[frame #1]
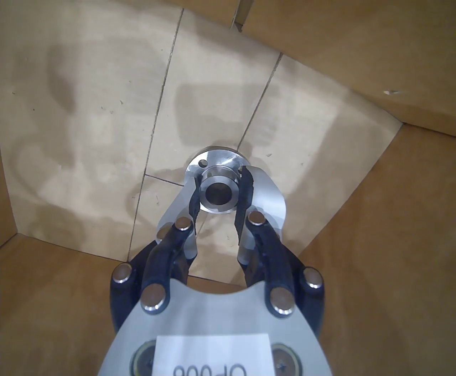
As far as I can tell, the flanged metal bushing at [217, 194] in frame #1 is 12.4 cm from the camera.
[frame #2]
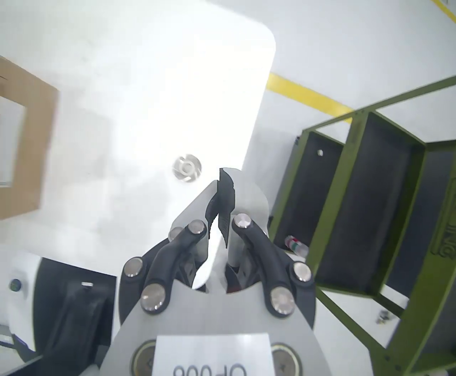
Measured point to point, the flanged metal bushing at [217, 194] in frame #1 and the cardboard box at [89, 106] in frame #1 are 10.5 cm apart.
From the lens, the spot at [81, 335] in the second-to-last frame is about 11.9 cm away.
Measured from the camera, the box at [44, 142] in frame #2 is 30.6 cm away.
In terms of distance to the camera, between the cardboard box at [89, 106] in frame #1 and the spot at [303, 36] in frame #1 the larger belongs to the cardboard box at [89, 106] in frame #1.
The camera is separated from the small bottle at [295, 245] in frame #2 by 83.8 cm.
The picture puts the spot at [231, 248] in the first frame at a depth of 17.8 cm.
